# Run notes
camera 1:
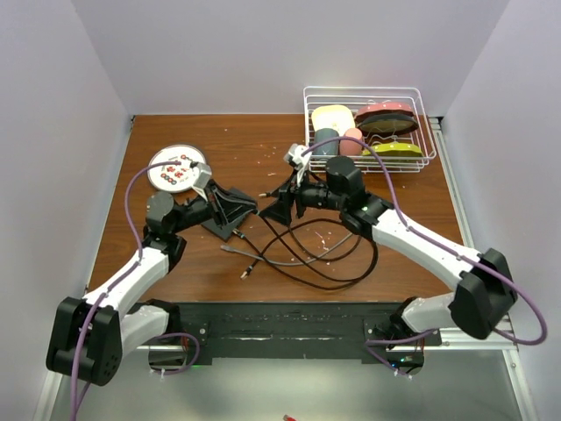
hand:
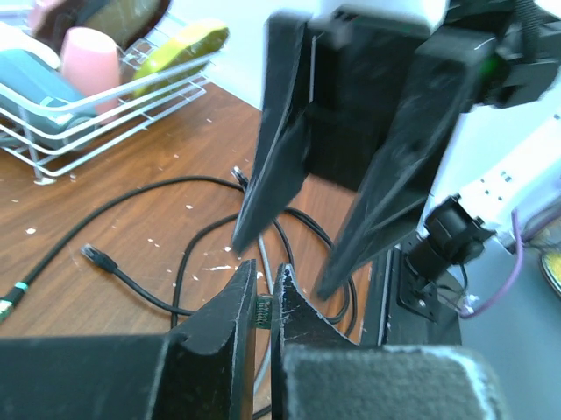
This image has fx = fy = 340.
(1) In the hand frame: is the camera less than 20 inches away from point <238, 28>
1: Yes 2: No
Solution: 2: No
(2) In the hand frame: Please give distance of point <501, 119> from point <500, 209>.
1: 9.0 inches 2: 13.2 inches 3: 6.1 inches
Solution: 2: 13.2 inches
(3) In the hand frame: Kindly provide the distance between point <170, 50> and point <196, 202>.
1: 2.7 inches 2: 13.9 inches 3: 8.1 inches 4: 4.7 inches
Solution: 3: 8.1 inches
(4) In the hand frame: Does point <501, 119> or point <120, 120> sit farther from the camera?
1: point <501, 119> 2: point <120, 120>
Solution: 1: point <501, 119>
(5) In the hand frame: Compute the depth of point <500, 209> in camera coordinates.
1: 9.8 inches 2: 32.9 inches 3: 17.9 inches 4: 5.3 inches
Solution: 3: 17.9 inches
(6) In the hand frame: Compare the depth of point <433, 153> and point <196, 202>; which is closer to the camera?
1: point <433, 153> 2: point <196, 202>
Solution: 1: point <433, 153>
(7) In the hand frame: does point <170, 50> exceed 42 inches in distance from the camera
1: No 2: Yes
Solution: 1: No
